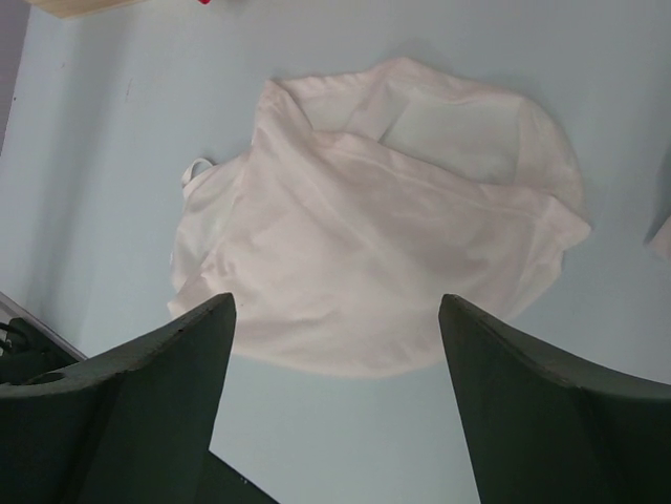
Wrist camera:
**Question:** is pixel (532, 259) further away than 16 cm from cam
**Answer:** yep

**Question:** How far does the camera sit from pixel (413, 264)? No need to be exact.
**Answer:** Maybe 31 cm.

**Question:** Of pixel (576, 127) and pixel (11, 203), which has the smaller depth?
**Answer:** Pixel (576, 127) is closer to the camera.

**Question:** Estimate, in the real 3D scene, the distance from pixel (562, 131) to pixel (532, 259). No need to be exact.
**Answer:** It comes to 9 cm.

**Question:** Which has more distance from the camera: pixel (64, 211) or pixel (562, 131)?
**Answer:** That would be pixel (64, 211).

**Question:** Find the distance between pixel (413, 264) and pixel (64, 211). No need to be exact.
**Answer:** Somewhere around 45 cm.

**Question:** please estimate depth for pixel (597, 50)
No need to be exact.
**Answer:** Maybe 26 cm.

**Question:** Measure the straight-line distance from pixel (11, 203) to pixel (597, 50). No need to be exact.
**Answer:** Approximately 70 cm.

